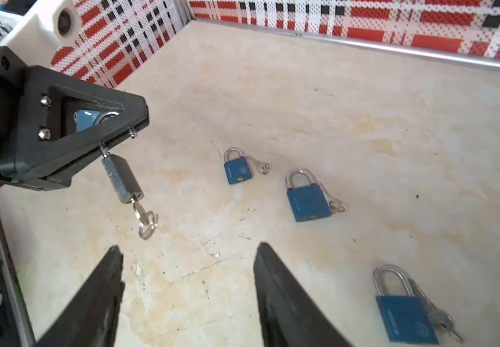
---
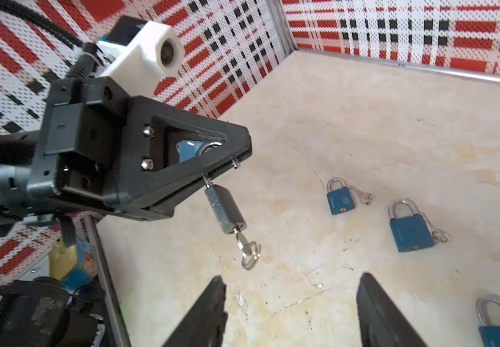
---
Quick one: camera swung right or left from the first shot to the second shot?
left
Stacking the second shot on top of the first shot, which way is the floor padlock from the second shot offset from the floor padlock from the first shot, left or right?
right
